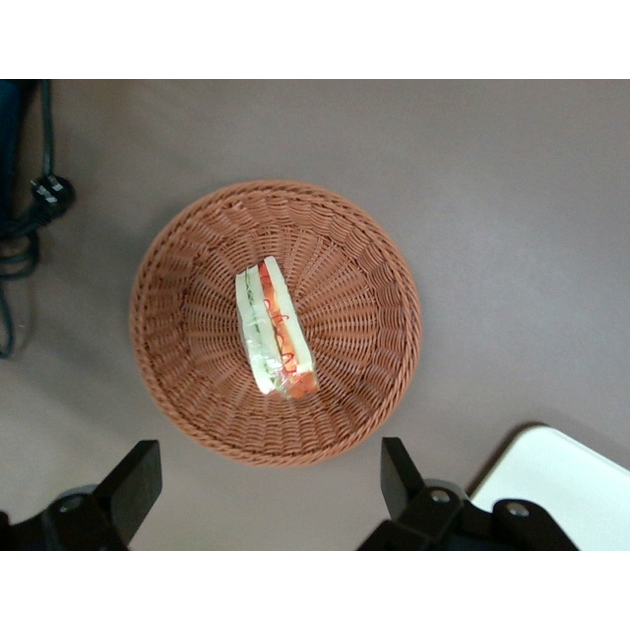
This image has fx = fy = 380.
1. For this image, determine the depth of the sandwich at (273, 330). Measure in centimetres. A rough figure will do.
34 cm.
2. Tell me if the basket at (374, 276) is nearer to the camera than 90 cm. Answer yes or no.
Yes.
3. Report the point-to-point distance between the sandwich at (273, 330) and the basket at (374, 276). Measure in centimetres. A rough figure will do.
12 cm.
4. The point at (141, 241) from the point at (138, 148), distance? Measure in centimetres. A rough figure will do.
10 cm.
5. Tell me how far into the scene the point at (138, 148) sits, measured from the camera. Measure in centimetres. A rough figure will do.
41 cm.
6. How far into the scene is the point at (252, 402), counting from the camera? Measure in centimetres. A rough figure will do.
43 cm.
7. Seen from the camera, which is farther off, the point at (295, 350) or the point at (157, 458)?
The point at (295, 350).
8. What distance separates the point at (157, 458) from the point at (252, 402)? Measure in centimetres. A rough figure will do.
29 cm.
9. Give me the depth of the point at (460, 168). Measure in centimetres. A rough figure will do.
39 cm.
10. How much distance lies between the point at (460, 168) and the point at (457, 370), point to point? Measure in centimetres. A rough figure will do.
22 cm.
